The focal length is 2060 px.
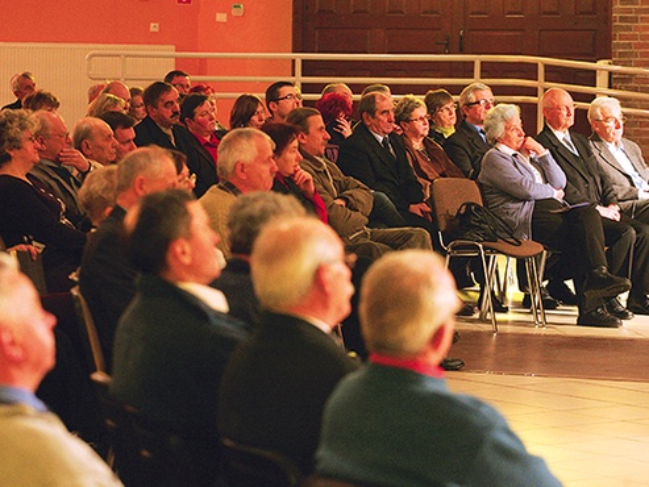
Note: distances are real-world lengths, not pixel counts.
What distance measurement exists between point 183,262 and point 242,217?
73 cm

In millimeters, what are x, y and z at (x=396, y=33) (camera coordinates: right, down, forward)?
(741, -2148, 21101)

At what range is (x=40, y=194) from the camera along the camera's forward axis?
8.78m

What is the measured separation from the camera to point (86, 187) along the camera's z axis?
7.62 metres

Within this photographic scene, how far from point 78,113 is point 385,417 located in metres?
18.2

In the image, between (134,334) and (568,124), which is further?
(568,124)

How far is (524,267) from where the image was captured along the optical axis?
519 inches

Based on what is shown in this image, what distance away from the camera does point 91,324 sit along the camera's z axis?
6190 mm

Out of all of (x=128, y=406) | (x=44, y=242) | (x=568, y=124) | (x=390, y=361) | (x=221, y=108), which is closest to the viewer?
(x=390, y=361)

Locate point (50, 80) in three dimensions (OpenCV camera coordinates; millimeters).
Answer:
(-2850, -1692, 21428)

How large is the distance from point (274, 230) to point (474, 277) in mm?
10191

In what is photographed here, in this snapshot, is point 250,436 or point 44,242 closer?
point 250,436

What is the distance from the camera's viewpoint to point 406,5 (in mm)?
21034

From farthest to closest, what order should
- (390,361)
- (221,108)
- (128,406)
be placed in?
(221,108) > (128,406) > (390,361)

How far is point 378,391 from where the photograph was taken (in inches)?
145

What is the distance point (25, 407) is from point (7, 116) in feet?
19.4

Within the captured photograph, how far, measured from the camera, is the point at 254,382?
166 inches

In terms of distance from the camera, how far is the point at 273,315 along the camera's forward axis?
169 inches

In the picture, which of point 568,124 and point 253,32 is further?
point 253,32

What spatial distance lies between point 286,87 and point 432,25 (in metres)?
7.81

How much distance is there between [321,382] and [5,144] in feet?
15.7

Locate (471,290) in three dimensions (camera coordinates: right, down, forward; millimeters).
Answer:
(995, 315, 13925)

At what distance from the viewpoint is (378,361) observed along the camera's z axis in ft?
12.2
